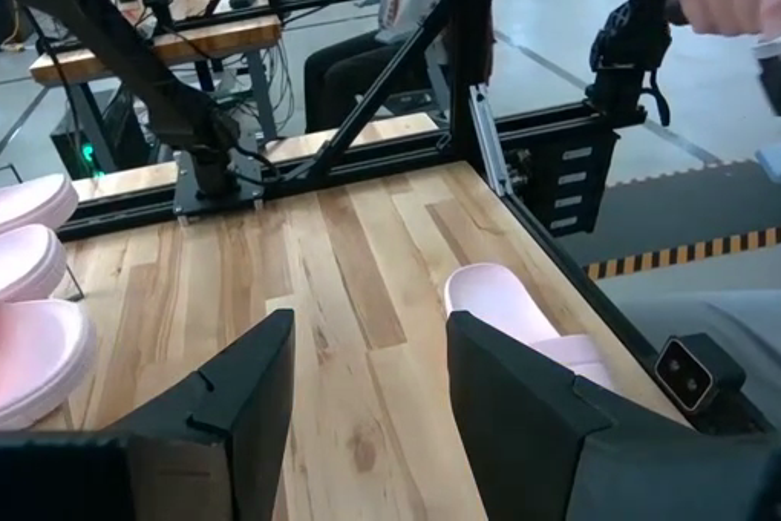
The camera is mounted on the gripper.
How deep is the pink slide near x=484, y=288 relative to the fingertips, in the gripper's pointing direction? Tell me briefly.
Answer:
Estimated 13.8 inches.
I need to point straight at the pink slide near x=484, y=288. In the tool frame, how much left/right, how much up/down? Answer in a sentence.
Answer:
It's 5.4 inches right and 5.8 inches down.
